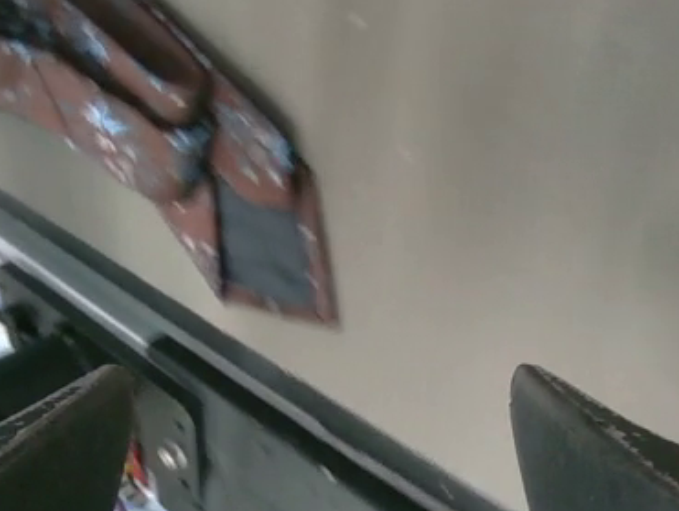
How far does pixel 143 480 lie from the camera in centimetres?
42.3

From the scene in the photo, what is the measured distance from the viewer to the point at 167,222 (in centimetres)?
29.6

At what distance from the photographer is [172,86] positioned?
24.0 centimetres

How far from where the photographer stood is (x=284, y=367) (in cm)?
29.4

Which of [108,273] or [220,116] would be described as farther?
[108,273]

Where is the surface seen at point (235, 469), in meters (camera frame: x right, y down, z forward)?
(-0.051, 0.105, 0.348)

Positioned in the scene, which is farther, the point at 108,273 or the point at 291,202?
the point at 108,273

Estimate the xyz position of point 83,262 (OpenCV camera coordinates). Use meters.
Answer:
(-0.140, 0.004, 0.391)

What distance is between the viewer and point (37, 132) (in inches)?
14.45

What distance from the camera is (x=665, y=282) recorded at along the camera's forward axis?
0.563 ft

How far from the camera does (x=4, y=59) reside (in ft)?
0.826

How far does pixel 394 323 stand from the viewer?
24.0 cm

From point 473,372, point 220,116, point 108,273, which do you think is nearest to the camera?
point 473,372

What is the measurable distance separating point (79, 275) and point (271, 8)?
231 millimetres

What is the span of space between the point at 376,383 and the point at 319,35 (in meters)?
0.121

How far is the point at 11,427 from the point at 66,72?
0.584 feet

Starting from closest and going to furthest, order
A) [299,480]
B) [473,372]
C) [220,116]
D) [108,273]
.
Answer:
[473,372] < [220,116] < [299,480] < [108,273]

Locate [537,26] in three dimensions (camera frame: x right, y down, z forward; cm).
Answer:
(4.7, -5.4, 17.1)

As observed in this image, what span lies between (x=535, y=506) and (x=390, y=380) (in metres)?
0.125

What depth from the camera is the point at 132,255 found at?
13.68 inches

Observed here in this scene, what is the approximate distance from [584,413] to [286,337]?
0.183 meters

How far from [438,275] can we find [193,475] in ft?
0.691
